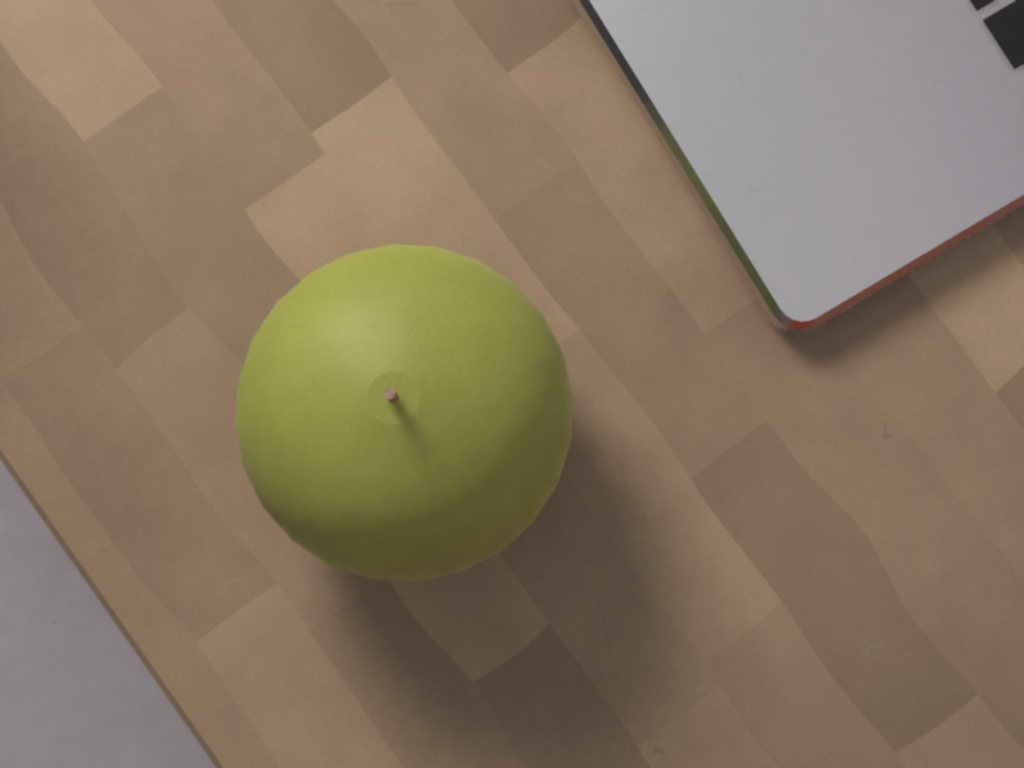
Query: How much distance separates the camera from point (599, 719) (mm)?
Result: 430
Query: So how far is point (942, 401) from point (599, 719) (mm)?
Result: 127
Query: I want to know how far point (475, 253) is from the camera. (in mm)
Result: 444
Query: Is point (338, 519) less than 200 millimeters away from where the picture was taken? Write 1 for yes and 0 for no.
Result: 0
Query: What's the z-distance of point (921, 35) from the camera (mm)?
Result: 437
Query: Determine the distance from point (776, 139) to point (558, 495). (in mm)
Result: 113
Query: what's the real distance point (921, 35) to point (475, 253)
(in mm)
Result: 135
